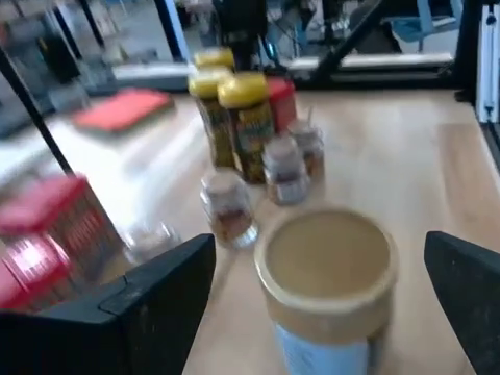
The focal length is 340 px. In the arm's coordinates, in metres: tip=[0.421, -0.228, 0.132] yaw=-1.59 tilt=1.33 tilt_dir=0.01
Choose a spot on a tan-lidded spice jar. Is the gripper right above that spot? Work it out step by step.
Tan-lidded spice jar: at (327, 265)
Where the gripper would land: (320, 296)
Error right in the picture ≈ 0.005 m
Error up in the picture ≈ 0.015 m
Picture right, in the arm's axes = (cos(yaw), sin(yaw)) = (cos(-1.59), sin(-1.59)) = (-0.019, -1.000)
Picture up, in the arm's axes = (-sin(yaw), cos(yaw)) = (1.000, -0.019)
Move = error right · picture right + error up · picture up = 0.005 · (-0.019, -1.000) + 0.015 · (1.000, -0.019) = (0.015, -0.005) m
New position = tip + move = (0.421, -0.228) + (0.015, -0.005) = (0.436, -0.233) m
Distance to move = √(0.015² + (-0.005)²) = 0.016 m
Lined up (within 0.02 m)? 0.016 < 0.02, so yes
